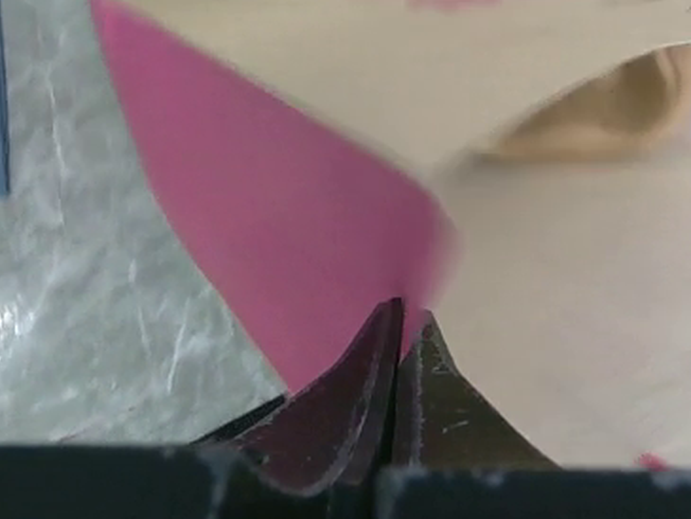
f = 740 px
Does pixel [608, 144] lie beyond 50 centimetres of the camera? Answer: No.
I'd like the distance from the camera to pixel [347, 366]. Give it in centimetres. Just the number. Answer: 10.8
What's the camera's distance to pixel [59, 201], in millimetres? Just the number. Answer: 358
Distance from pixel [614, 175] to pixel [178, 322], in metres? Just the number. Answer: 0.227
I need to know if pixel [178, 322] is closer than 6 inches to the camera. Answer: No.
